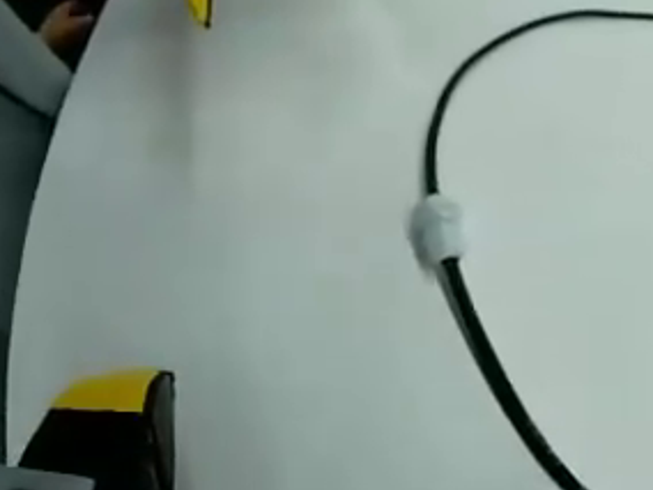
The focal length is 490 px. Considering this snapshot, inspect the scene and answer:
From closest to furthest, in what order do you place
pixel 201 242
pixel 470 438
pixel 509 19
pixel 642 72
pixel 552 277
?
pixel 470 438, pixel 552 277, pixel 201 242, pixel 642 72, pixel 509 19

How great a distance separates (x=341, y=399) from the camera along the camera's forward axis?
0.648 ft

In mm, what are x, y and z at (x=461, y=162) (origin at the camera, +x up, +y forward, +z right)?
(45, 260, 74)

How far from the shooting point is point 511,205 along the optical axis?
241 millimetres

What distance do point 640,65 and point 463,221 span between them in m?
0.214

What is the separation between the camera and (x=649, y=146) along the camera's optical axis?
25.3 cm

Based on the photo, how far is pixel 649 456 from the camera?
0.531ft

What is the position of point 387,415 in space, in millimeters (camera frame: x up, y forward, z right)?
(-71, 192, 22)

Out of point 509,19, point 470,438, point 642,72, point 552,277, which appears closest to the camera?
point 470,438

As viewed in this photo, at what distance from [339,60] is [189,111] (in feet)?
0.355

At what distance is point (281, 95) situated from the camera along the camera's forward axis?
0.303 m

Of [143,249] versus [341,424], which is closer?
[341,424]

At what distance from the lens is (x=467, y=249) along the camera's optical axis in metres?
0.228

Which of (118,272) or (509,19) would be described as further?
(509,19)

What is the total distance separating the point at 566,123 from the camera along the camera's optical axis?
269 millimetres

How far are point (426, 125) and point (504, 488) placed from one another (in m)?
0.203

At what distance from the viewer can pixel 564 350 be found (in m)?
0.195

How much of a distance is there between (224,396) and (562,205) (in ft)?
0.632

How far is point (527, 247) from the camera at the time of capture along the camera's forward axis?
0.744 ft

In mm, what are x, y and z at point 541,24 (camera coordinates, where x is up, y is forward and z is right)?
(172, 329, 168)

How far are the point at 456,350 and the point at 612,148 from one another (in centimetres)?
16.4

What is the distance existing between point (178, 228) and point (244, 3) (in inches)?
8.98

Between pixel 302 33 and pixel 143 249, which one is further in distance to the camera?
pixel 302 33
